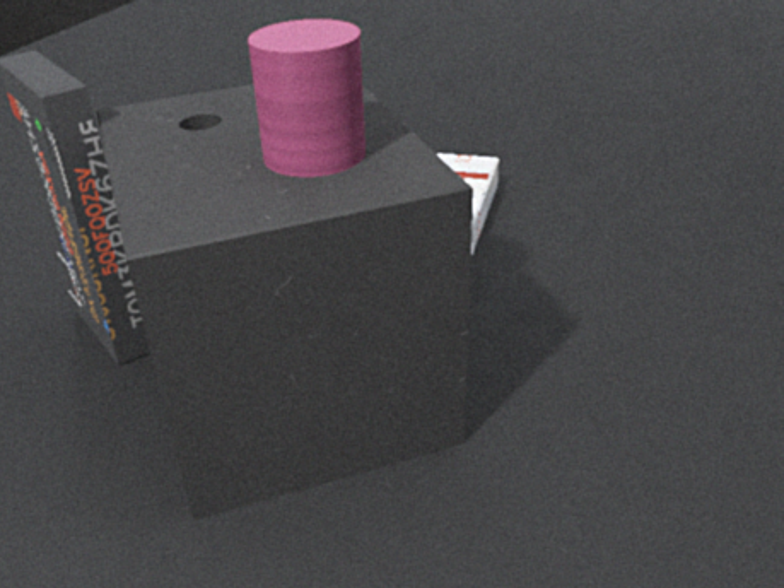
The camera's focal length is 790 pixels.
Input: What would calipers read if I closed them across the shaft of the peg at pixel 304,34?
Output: ~2.1 cm
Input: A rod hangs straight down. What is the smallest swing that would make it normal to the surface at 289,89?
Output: ~90°
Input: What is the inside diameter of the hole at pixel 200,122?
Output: ~1.0 cm
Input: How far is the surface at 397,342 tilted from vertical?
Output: ~0°
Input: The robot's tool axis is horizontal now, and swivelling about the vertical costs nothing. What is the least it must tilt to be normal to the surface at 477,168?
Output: ~90°
